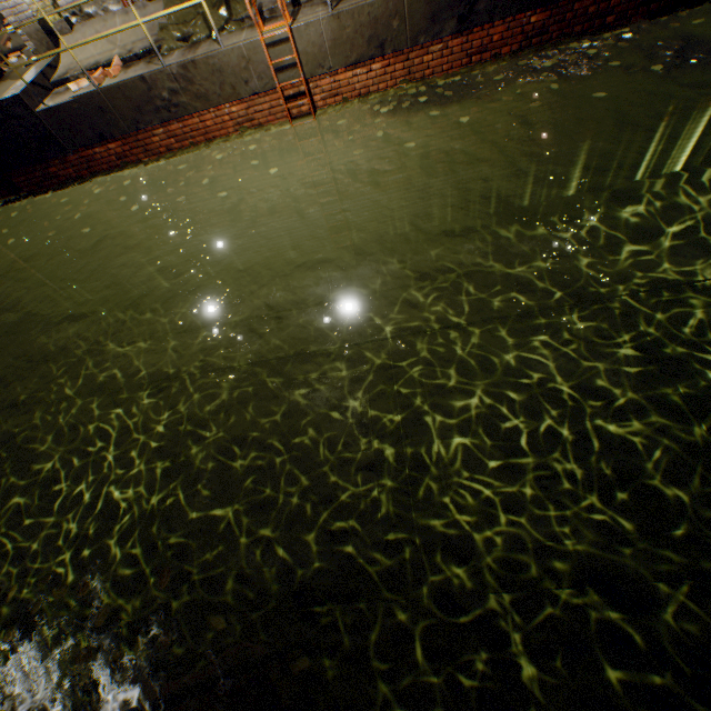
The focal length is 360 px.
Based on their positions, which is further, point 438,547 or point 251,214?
point 251,214

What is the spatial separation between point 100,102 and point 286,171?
10.4 feet

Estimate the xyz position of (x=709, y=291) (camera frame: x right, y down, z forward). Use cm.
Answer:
(714, -129, 717)

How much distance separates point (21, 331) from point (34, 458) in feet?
13.2

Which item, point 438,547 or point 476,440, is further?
point 476,440

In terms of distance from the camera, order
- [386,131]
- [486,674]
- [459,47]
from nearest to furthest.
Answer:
1. [486,674]
2. [459,47]
3. [386,131]

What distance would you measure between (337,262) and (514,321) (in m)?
4.44

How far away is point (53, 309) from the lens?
1009 centimetres

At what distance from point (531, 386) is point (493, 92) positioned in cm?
544

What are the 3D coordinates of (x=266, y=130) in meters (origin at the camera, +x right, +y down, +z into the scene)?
(-1.61, -4.06, 6.41)

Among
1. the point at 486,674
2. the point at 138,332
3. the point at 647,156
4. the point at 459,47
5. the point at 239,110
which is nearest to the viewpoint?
the point at 486,674

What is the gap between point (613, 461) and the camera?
20.2 feet

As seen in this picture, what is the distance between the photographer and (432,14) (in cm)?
531

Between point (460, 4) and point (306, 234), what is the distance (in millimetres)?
4850

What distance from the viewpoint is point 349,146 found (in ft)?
22.6

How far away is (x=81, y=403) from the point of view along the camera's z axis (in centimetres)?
939

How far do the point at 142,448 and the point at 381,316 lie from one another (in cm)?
648

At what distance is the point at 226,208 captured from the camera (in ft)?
25.6

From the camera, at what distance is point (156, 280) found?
944 centimetres

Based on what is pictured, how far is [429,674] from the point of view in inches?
195

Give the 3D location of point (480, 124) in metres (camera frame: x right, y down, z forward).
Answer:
(2.36, -4.36, 6.72)

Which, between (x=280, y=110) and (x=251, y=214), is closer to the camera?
(x=280, y=110)

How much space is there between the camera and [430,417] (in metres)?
7.16
